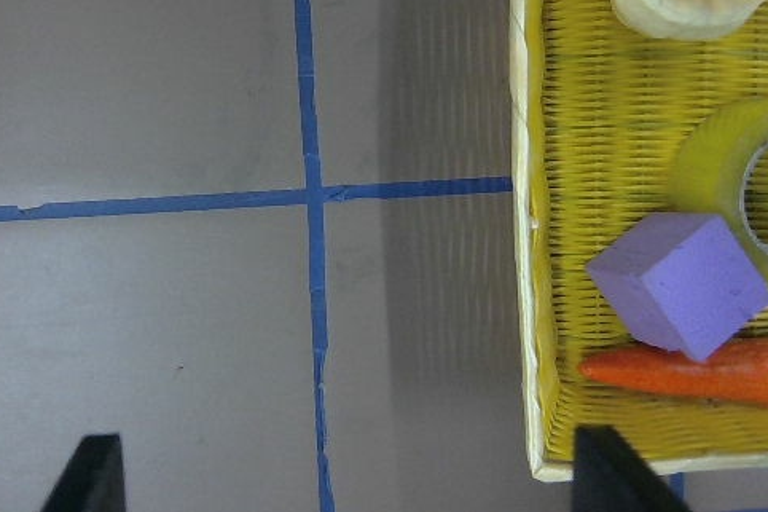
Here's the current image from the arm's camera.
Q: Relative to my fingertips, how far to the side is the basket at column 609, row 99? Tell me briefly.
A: About 7.3 inches right.
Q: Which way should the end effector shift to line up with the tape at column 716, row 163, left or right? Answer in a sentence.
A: The answer is right.
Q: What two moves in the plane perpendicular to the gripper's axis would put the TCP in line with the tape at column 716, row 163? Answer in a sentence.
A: It's 9.2 inches right and 1.6 inches up.
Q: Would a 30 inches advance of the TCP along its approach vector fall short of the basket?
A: no
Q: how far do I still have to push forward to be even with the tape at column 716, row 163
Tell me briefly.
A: 10.8 inches from the fingertips.
